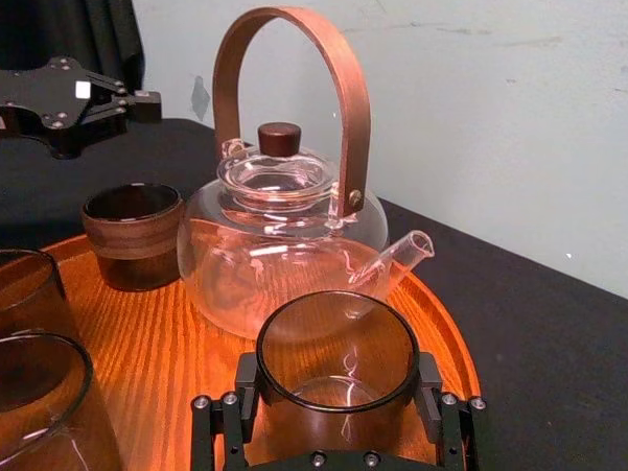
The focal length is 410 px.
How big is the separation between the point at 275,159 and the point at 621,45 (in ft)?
0.832

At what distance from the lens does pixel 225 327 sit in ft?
0.855

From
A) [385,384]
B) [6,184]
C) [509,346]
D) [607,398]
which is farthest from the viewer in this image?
[6,184]

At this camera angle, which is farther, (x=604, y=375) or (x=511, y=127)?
(x=511, y=127)

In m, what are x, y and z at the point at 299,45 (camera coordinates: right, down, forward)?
(-0.018, -0.241, 0.525)

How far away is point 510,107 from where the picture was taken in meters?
0.350

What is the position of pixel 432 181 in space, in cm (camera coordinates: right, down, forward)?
(12.4, -5.7, 43.2)

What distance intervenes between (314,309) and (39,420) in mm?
152

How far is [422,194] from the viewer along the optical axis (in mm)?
446

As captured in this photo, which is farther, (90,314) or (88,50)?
(88,50)

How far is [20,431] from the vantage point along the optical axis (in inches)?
8.00

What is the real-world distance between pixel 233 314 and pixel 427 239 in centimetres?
12.4

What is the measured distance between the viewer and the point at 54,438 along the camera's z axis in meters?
0.140

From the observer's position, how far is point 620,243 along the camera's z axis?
1.034ft

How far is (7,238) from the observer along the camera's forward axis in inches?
15.12

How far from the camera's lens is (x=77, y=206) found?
45.0 cm

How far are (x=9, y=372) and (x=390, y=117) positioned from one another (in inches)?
15.45

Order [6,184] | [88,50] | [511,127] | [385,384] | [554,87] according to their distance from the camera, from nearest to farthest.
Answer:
[385,384] < [554,87] < [511,127] < [6,184] < [88,50]

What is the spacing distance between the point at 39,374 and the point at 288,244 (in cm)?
13.8

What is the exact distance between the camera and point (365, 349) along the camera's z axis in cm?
19.5

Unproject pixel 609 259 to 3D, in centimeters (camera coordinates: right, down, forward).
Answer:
(23.9, 1.9, 32.4)

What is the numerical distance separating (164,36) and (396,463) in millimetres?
873

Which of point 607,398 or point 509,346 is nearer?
point 607,398
